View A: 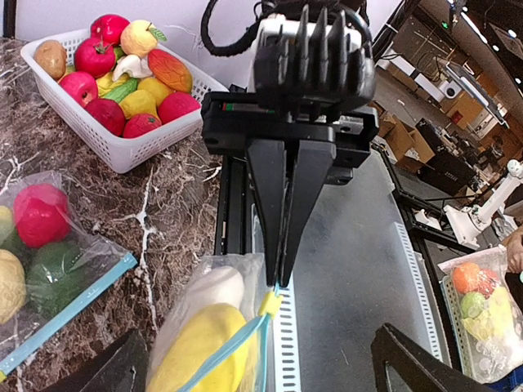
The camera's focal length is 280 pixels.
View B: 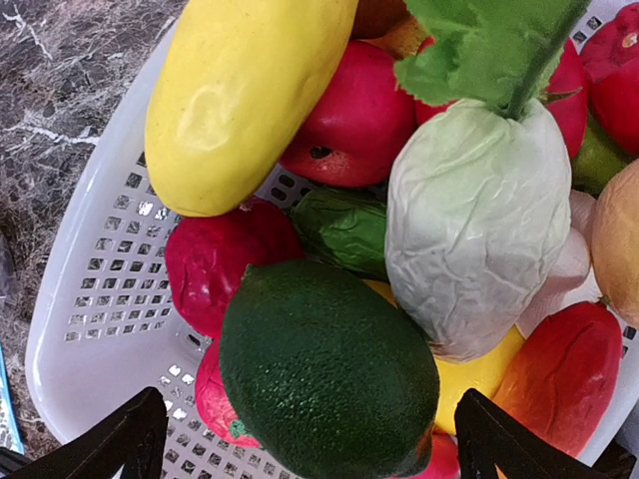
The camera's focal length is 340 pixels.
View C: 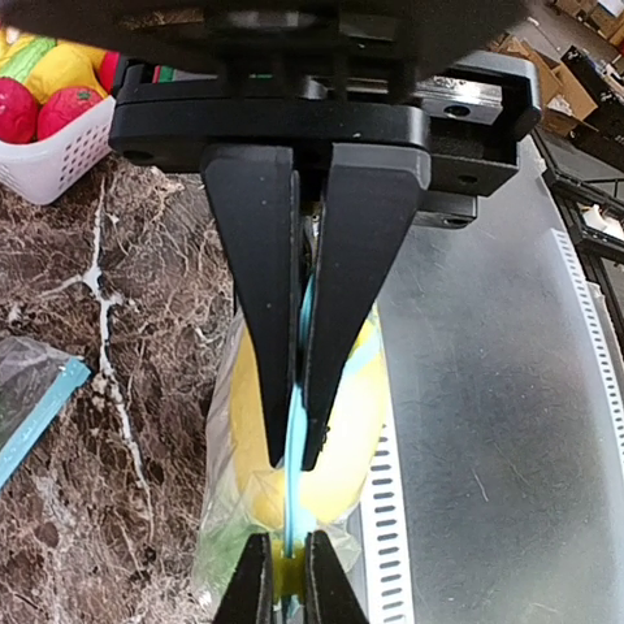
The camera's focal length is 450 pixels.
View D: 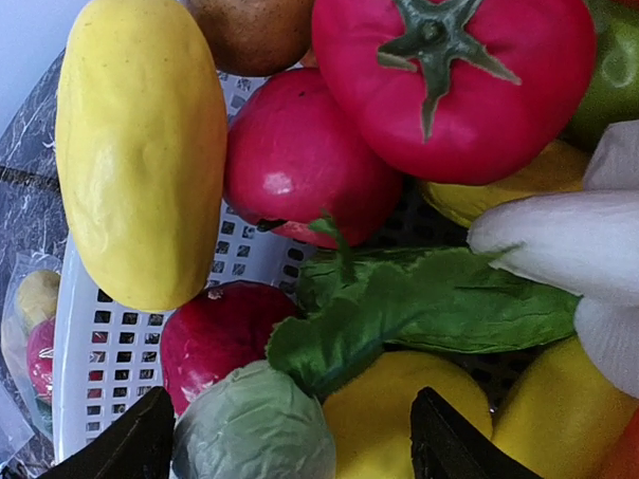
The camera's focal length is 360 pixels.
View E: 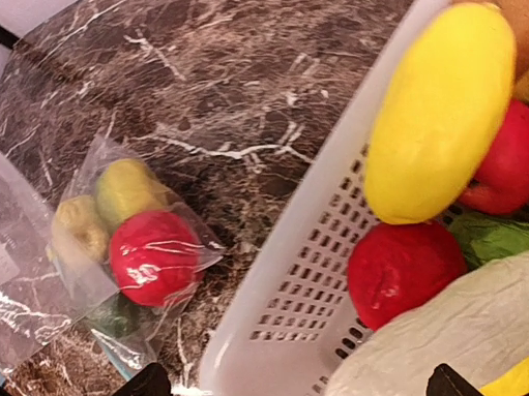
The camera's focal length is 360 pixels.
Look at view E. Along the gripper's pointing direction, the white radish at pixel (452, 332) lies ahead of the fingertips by 3.5 cm.
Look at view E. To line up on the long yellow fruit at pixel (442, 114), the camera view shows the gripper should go up.
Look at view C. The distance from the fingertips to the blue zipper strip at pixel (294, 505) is 1.1 cm.
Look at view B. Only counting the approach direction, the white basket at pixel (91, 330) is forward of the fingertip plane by 4.9 cm.
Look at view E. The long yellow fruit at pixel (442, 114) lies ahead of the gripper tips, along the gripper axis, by 7.5 cm.
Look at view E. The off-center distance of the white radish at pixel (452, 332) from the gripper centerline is 6.4 cm to the right.
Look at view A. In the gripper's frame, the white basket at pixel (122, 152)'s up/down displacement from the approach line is 0.6 cm up.
